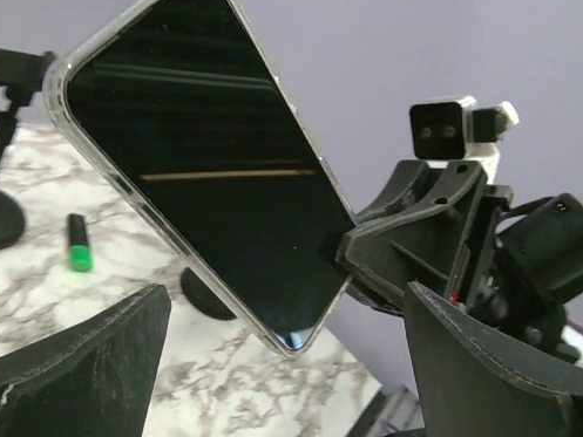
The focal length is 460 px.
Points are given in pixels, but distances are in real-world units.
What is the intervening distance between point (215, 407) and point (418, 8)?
650mm

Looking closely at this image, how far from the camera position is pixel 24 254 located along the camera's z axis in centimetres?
56.9

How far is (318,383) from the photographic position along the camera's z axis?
699 millimetres

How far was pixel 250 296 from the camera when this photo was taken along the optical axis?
0.596 ft

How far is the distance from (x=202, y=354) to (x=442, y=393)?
1.793ft

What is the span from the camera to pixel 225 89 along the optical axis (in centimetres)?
15.9

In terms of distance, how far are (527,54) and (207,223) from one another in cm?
65.5

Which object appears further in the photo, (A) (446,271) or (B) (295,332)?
(A) (446,271)

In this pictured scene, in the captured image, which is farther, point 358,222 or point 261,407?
point 261,407

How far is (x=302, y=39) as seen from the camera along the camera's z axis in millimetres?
825

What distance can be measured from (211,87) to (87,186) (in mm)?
663

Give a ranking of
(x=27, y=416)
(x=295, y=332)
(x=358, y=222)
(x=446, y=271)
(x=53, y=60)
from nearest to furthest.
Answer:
(x=27, y=416) < (x=295, y=332) < (x=358, y=222) < (x=446, y=271) < (x=53, y=60)

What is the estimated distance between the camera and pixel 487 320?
0.322 meters

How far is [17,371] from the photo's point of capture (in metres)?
0.079

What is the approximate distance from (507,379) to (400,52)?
74.4 centimetres

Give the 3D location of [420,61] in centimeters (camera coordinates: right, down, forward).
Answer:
(20.4, -24.8, 72.7)

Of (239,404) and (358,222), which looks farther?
(239,404)

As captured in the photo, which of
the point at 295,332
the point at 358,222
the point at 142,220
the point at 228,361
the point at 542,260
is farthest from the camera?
the point at 142,220

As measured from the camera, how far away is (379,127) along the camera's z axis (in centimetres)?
77.4

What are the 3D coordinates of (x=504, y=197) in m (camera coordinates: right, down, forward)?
(0.129, -0.013, 0.273)

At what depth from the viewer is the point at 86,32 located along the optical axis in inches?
29.89

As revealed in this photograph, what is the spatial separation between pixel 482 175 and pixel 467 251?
0.047 m

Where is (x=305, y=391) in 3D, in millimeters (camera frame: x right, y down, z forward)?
(21, 257, 670)
